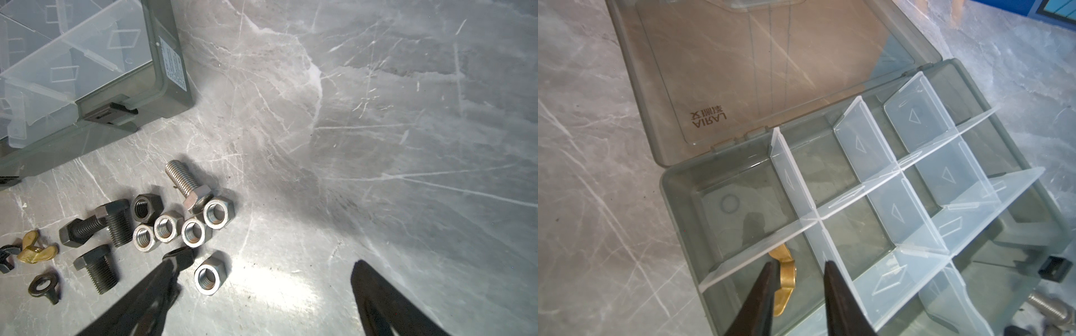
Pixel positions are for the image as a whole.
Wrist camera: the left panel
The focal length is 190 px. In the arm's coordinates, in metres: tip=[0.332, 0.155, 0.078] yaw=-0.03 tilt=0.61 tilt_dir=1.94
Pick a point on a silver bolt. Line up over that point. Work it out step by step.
Silver bolt: pixel (187, 184)
Spot straight below the gripper: (280, 234)
Offset right in the image ≈ -0.078 m
Offset up in the image ≈ 0.040 m
Image right, in the arm's axes = (cos(yaw), sin(yaw)) = (cos(-0.03), sin(-0.03)) = (1.000, -0.030)
Image up, in the arm's axes = (-sin(yaw), cos(yaw)) = (0.030, 1.000)
Move = offset right · image right + offset up · image up = -0.078 · (1.000, -0.030) + 0.040 · (0.030, 1.000) = (-0.077, 0.042) m
Goal = tip + move = (0.332, 0.155) + (-0.077, 0.042) = (0.255, 0.197) m
Length of the move = √((-0.077)² + 0.042²) = 0.088 m
Lined up to begin with (within 0.02 m)? 0.088 ≥ 0.02, so no
